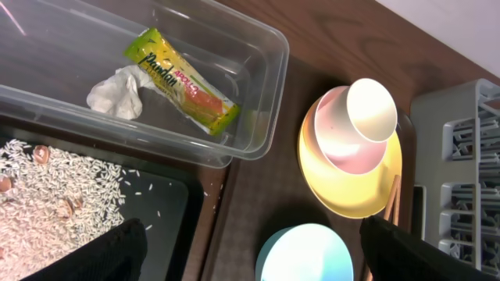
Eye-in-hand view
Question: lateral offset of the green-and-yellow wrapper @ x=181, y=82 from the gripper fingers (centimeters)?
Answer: Left 7.9 centimeters.

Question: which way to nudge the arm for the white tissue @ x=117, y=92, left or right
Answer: Left.

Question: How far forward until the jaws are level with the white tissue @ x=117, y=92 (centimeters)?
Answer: 17.5 centimeters.

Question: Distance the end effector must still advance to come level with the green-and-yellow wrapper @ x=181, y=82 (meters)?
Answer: 0.212 meters.

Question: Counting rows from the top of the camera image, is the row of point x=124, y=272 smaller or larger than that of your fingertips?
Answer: Larger.

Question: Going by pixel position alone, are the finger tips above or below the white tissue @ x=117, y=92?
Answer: Below.

